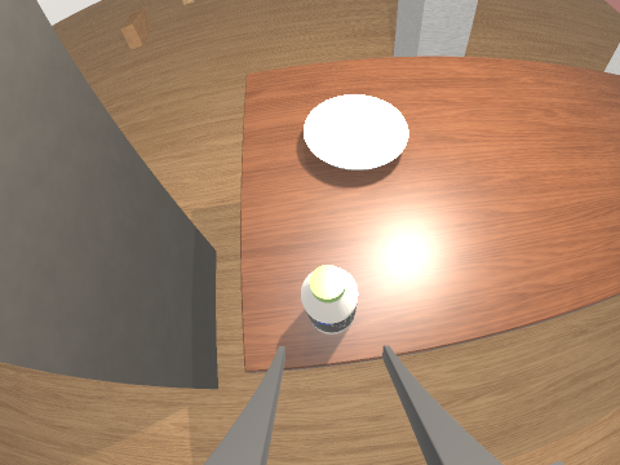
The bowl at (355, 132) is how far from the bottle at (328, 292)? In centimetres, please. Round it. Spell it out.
Thirty centimetres.

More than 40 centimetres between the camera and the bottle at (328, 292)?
No.

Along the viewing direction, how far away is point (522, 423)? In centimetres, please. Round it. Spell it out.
Eighty-nine centimetres.

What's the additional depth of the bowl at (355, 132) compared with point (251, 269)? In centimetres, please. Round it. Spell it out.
Eight centimetres.

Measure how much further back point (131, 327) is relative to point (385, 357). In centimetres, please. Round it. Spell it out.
Forty-nine centimetres.

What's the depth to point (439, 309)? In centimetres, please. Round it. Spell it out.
Thirty-six centimetres.

